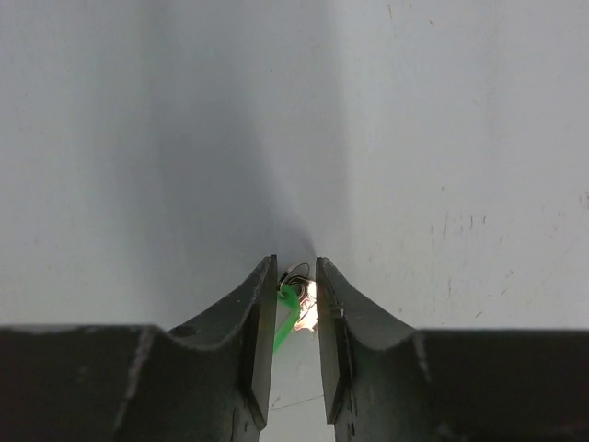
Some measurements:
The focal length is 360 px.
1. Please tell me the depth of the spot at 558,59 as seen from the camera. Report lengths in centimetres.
Seen from the camera, the spot at 558,59 lies at a depth of 17.8 centimetres.
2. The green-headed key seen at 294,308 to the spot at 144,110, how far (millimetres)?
Going straight from the green-headed key seen at 294,308 to the spot at 144,110 covers 103 millimetres.
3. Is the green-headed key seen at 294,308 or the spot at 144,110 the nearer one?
In the depth comparison of the green-headed key seen at 294,308 and the spot at 144,110, the closer one is the spot at 144,110.
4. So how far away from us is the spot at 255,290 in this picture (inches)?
Relative to the camera, the spot at 255,290 sits at a depth of 4.1 inches.
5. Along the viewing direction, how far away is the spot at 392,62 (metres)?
The range from the camera to the spot at 392,62 is 0.159 metres.
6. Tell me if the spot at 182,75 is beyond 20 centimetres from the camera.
no
